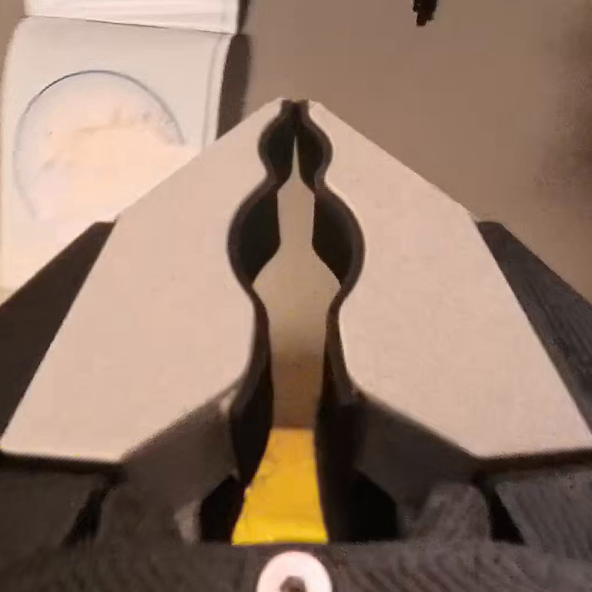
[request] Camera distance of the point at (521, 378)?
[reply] 7.6 cm.
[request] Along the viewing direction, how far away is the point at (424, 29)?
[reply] 24.8 cm.
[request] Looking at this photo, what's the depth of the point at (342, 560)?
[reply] 5.8 cm.
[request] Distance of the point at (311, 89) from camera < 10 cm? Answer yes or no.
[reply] No.
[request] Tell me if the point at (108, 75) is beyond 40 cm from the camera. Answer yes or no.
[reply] No.
